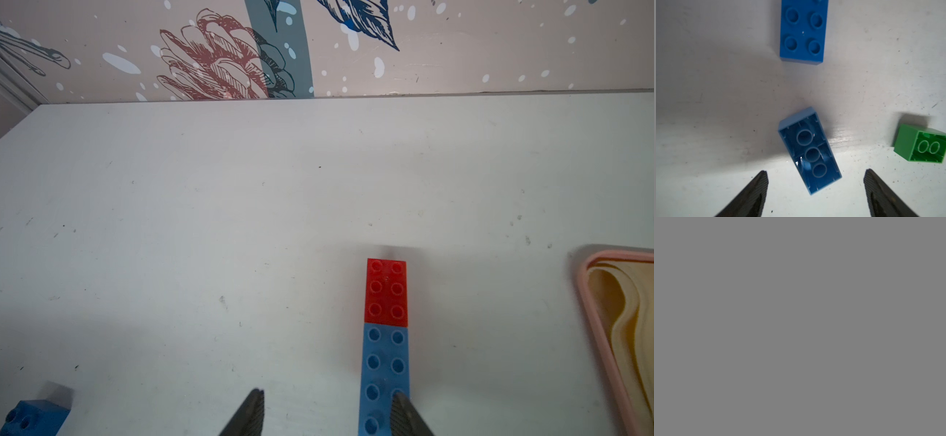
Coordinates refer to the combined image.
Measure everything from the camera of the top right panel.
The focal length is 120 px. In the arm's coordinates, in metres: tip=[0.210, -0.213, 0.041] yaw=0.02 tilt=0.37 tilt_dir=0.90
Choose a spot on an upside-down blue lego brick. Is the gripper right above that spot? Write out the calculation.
Upside-down blue lego brick: pixel (809, 150)
Going straight down, the gripper lands at: (811, 166)
Gap right in the image ≈ -0.001 m
Gap up in the image ≈ 0.012 m
Image right, in the arm's axes = (cos(yaw), sin(yaw)) = (cos(0.02), sin(0.02)) = (1.000, 0.020)
Image up, in the arm's axes = (-sin(yaw), cos(yaw)) = (-0.020, 1.000)
Move = gap right × image right + gap up × image up = -0.001 × (1.000, 0.020) + 0.012 × (-0.020, 1.000) = (-0.001, 0.012) m
Goal = tip + move = (0.210, -0.213) + (-0.001, 0.012) = (0.209, -0.201) m
Length of the move = √((-0.001)² + 0.012²) = 0.012 m
Lined up (within 0.02 m)? 0.012 < 0.02, so yes
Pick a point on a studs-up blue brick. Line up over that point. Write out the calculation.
Studs-up blue brick: pixel (802, 32)
Going straight down, the gripper lands at: (811, 166)
Gap right in the image ≈ -0.005 m
Gap up in the image ≈ 0.100 m
Image right, in the arm's axes = (cos(yaw), sin(yaw)) = (cos(0.02), sin(0.02)) = (1.000, 0.020)
Image up, in the arm's axes = (-sin(yaw), cos(yaw)) = (-0.020, 1.000)
Move = gap right × image right + gap up × image up = -0.005 × (1.000, 0.020) + 0.100 × (-0.020, 1.000) = (-0.007, 0.100) m
Goal = tip + move = (0.210, -0.213) + (-0.007, 0.100) = (0.203, -0.113) m
Length of the move = √((-0.007)² + 0.100²) = 0.100 m
Lined up already (within 0.02 m)? 0.100 ≥ 0.02, so no
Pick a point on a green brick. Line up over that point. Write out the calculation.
Green brick: pixel (919, 144)
Going straight down, the gripper lands at: (811, 166)
Gap right in the image ≈ 0.113 m
Gap up in the image ≈ 0.008 m
Image right, in the arm's axes = (cos(yaw), sin(yaw)) = (cos(0.02), sin(0.02)) = (1.000, 0.020)
Image up, in the arm's axes = (-sin(yaw), cos(yaw)) = (-0.020, 1.000)
Move = gap right × image right + gap up × image up = 0.113 × (1.000, 0.020) + 0.008 × (-0.020, 1.000) = (0.113, 0.010) m
Goal = tip + move = (0.210, -0.213) + (0.113, 0.010) = (0.323, -0.203) m
Length of the move = √(0.113² + 0.010²) = 0.113 m
Lined up already (within 0.02 m)? 0.113 ≥ 0.02, so no
